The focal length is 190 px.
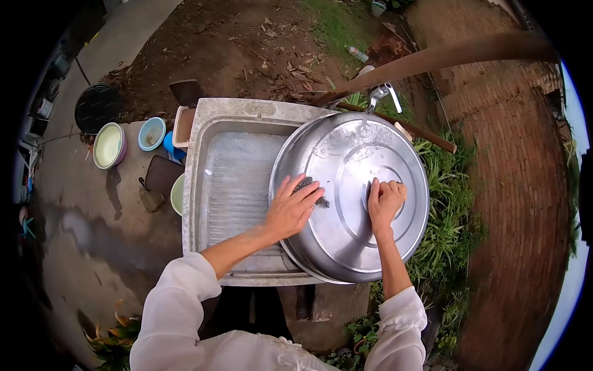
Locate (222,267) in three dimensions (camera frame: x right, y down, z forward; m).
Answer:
(-0.153, 0.131, 0.317)

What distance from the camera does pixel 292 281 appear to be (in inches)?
20.89

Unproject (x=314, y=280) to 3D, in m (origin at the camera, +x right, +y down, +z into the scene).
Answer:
(0.030, 0.257, 0.552)

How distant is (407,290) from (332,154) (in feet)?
1.144

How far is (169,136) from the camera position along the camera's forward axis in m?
1.010

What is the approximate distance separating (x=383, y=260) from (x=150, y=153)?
1.719 metres

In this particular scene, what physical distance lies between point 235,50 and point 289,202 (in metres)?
1.899

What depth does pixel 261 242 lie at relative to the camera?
384 millimetres

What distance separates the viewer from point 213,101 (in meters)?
0.493

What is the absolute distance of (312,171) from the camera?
0.445m

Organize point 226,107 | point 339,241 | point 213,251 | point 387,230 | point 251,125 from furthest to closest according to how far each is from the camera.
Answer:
point 251,125, point 226,107, point 339,241, point 387,230, point 213,251

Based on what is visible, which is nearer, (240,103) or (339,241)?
(339,241)

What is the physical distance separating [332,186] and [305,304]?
127.6 cm

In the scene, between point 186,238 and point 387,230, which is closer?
point 387,230

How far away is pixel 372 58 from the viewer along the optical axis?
34.0 cm

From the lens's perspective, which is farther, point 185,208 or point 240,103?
point 240,103

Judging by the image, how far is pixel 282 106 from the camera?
55.0cm

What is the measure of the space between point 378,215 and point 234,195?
0.417m

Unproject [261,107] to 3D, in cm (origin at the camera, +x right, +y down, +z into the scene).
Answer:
(-13.6, -28.2, 53.9)

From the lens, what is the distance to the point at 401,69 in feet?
0.717

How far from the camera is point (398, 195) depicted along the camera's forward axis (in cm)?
40.6

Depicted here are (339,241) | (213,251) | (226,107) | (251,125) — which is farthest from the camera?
(251,125)

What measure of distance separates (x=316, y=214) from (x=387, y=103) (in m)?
1.809
